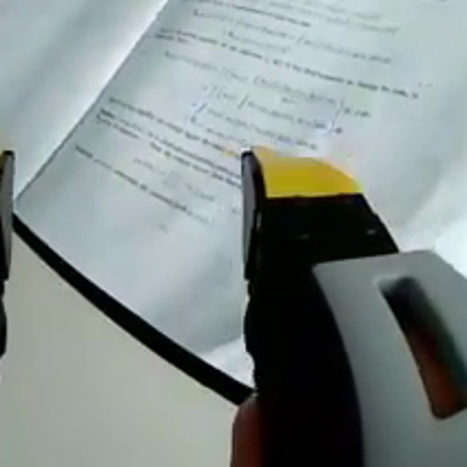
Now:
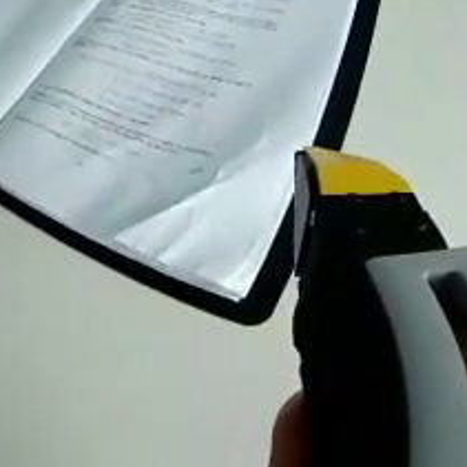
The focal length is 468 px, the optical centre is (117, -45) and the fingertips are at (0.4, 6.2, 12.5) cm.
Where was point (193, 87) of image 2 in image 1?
[332, 101]
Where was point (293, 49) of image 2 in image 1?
out of view
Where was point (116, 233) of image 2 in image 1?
[216, 343]
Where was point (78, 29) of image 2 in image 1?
[162, 14]
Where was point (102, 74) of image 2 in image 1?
[196, 82]
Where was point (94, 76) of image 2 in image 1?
[183, 86]
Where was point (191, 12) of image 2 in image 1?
out of view
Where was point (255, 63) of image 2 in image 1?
[423, 54]
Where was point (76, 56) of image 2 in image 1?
[159, 54]
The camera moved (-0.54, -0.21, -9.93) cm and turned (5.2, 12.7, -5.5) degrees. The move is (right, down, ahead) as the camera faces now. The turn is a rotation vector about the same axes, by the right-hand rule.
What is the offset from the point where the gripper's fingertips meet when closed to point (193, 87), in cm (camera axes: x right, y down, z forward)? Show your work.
Match in image 1: (332, 101)
Lens distortion: too large to triangulate
Estimated depth ≈ 26.4 cm
Right of the camera ≈ 4.4 cm
Down from the camera ≈ 7.8 cm
Offset = (right, down, depth) − fingertips = (4.4, 7.8, 26.4) − (0.4, 6.2, 12.5) = (4.0, 1.6, 13.9) cm
Between the fingers? no
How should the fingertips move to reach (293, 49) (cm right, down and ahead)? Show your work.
Match in image 1: out of view, so can't triangulate
Estimated depth ≈ 26.6 cm
Right of the camera ≈ 10.6 cm
Down from the camera ≈ 5.8 cm
Offset = (right, down, depth) − fingertips = (10.6, 5.8, 26.6) − (0.4, 6.2, 12.5) = (10.2, -0.4, 14.1) cm
Between the fingers? no
